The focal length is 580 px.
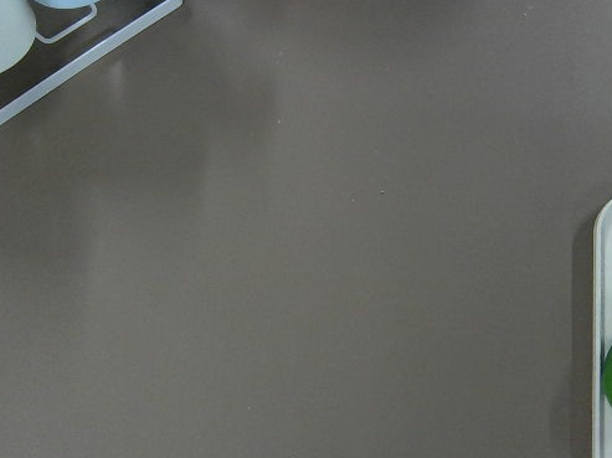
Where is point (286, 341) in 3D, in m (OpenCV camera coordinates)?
(-0.013, 0.077, 0.394)

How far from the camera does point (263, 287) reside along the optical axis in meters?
0.399

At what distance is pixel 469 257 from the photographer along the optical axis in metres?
0.402

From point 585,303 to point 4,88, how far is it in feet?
1.431

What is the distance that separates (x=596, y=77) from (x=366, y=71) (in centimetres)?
17.2

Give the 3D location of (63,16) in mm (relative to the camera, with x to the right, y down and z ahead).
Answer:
(-175, -153, 420)

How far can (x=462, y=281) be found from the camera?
0.400 meters

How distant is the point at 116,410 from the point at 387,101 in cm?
28.3

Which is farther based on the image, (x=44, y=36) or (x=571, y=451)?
(x=44, y=36)

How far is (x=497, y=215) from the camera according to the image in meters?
0.406

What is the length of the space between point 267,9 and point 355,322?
0.238 m

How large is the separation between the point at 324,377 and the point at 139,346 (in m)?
0.126

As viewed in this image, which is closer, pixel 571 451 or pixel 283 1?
pixel 571 451

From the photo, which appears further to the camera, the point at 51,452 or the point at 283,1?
the point at 283,1

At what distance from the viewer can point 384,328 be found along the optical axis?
39.5cm

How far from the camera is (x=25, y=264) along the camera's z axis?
40.1 cm

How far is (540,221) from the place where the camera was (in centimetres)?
40.5

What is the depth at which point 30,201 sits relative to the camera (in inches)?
16.02

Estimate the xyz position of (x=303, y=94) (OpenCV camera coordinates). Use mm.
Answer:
(-2, -97, 418)

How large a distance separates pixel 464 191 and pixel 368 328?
0.119 metres

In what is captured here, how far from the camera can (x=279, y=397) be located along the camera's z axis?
0.389 m
